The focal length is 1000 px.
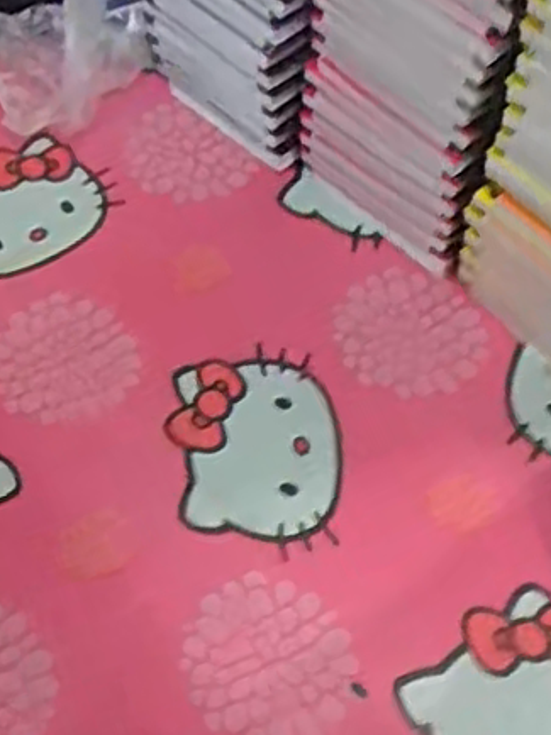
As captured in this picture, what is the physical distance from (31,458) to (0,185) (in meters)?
0.151

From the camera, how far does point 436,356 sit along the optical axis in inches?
17.28

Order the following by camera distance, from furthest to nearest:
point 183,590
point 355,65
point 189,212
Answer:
point 189,212, point 355,65, point 183,590

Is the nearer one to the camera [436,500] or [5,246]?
[436,500]

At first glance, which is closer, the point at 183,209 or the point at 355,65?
the point at 355,65

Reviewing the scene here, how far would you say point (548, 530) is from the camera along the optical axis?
392 millimetres

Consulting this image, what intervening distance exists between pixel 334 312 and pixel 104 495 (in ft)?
0.431

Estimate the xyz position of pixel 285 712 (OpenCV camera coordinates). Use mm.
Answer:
(4, 127, 357)

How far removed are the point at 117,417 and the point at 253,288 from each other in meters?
0.086

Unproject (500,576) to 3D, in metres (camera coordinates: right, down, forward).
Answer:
(0.087, 0.081, 0.382)

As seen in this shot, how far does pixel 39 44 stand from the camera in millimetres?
503

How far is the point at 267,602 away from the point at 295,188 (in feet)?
0.663

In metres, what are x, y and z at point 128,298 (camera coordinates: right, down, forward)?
(-0.067, -0.031, 0.455)

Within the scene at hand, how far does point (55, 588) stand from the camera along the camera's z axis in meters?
0.384

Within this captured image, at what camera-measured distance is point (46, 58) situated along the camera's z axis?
502mm

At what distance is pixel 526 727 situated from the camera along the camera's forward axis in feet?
1.163

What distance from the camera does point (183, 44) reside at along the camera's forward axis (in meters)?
0.490

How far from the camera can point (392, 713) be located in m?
0.355

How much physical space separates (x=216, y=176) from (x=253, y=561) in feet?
0.654

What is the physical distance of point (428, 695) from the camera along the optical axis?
1.183 feet

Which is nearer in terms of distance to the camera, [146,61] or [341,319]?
[341,319]

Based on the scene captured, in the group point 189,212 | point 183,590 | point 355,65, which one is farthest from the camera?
point 189,212

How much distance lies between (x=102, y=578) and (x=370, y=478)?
0.116m
